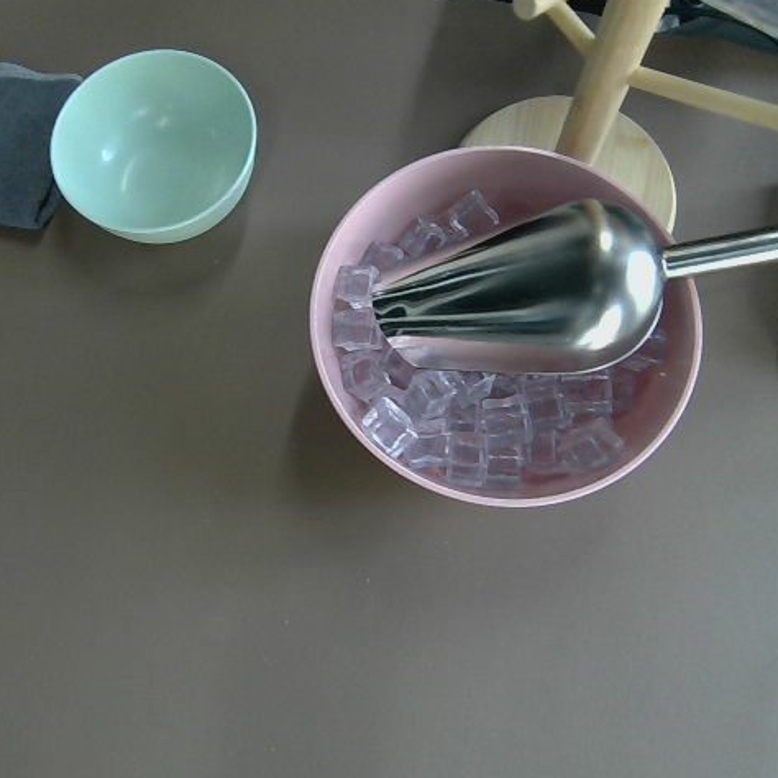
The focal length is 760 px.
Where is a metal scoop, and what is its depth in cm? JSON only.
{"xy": [558, 294], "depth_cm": 38.0}
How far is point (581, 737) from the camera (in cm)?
41.7
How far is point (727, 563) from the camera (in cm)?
43.7
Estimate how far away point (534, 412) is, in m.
0.413
